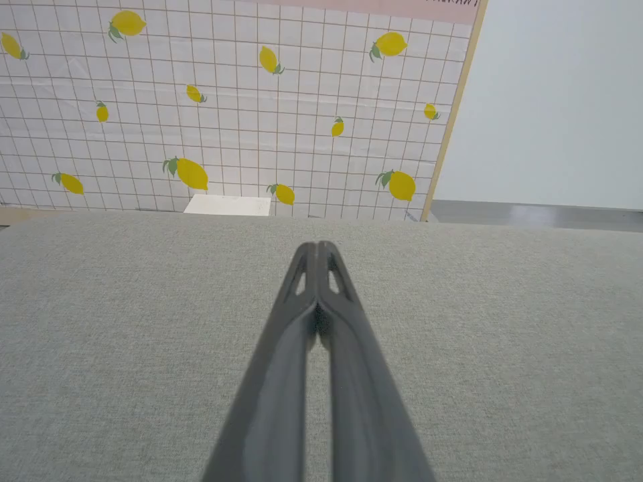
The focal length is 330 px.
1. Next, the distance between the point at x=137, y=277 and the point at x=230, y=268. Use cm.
They're about 8.8 cm apart.
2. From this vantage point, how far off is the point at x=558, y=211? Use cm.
125.9 cm or so.
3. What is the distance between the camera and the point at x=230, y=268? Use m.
The depth is 0.327 m.
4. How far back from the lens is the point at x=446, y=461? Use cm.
Looks like 19.8 cm.
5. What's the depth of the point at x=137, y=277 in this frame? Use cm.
It's about 30.6 cm away.
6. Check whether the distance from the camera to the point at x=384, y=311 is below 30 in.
Yes
